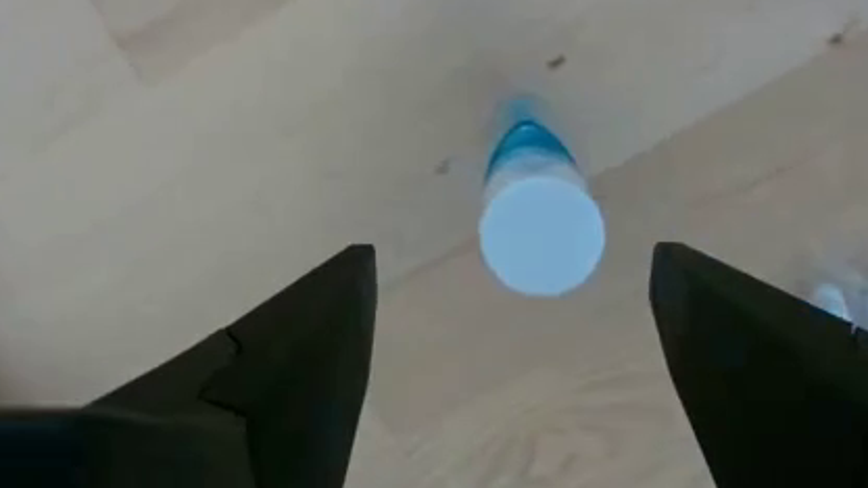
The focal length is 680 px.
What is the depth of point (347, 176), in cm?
21.6
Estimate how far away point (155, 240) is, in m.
0.221
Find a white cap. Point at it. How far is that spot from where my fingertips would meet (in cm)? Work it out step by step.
Where the fingertips would meet: pixel (510, 265), depth ≈ 11.0 cm
White cap: pixel (541, 226), depth ≈ 13.2 cm
Forward = object depth - fingertip depth = 13.2 - 11.0 = 2.2 cm
Right of the fingertips ≈ 0.8 cm
Down from the fingertips ≈ -0.4 cm
Distance = √(forward² + right² + down²) = √(2.2² + 0.8² + (-0.4)²) = 2.4 cm
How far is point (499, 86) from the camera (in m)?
0.210
